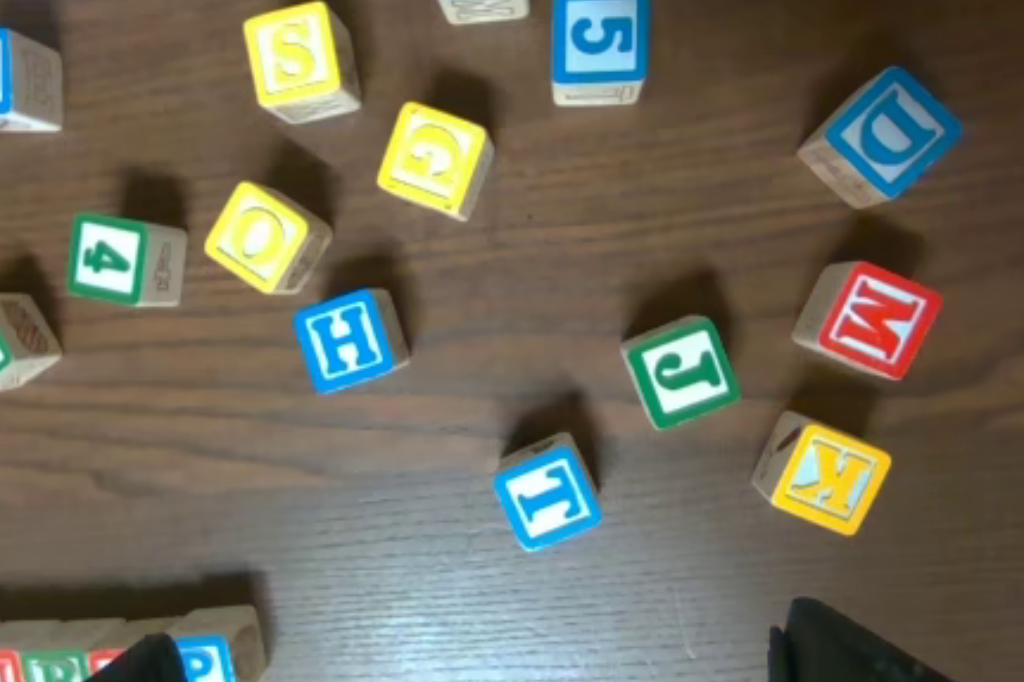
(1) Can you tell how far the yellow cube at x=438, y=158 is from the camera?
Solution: 25.9 centimetres
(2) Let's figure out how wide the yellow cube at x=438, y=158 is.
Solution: 3.4 centimetres
